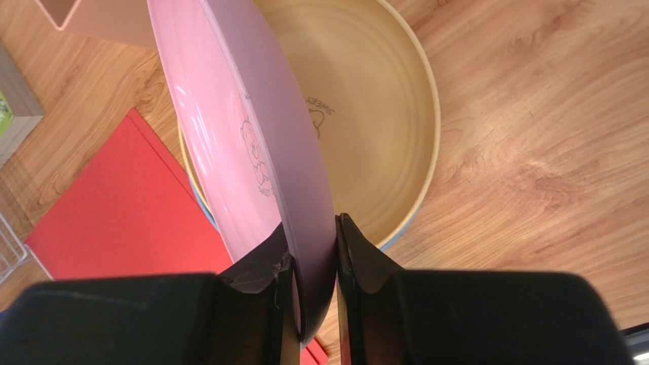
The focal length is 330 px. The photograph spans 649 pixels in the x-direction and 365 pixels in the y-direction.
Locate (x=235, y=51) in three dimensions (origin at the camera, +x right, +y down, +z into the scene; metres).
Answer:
(-0.022, -0.034, 0.084)

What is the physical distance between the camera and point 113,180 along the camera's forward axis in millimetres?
350

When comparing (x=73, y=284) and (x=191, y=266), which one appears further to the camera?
(x=191, y=266)

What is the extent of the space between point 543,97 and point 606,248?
0.110m

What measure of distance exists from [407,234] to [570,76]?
0.495ft

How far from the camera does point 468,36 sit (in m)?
0.219

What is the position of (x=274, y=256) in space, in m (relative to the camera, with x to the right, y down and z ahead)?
(-0.013, 0.021, 0.093)

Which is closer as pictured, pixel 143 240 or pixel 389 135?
pixel 389 135

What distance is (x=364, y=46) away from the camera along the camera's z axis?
8.97 inches

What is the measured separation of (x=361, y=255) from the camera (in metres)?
0.093

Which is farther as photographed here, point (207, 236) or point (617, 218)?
point (207, 236)

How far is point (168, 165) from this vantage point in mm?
324

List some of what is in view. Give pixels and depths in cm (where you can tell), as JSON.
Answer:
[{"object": "pale yellow plate", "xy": [365, 114], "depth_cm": 24.2}, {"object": "pink plate", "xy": [228, 129]}]

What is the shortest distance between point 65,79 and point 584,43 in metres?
0.464

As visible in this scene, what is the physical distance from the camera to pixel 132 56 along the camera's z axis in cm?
31.4

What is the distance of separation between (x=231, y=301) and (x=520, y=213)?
0.796ft

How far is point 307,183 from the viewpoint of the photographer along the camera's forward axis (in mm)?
97

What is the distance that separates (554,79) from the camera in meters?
0.208
